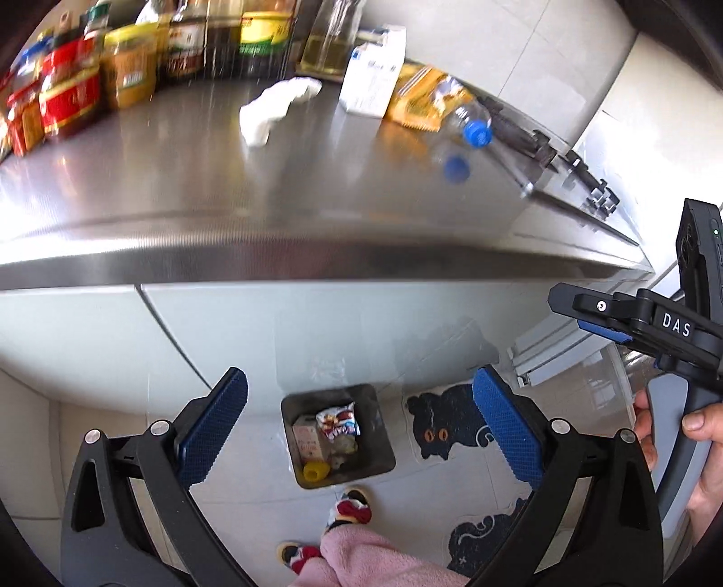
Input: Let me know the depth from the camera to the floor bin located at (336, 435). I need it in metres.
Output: Approximately 0.587 metres.
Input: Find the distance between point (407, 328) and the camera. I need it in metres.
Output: 0.335 metres.
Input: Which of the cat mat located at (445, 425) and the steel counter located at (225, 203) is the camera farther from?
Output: The cat mat is the more distant one.
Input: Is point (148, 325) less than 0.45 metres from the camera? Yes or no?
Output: Yes.
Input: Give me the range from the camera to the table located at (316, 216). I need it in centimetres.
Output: Depth: 14.7 centimetres.
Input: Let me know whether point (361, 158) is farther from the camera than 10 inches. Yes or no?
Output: No.
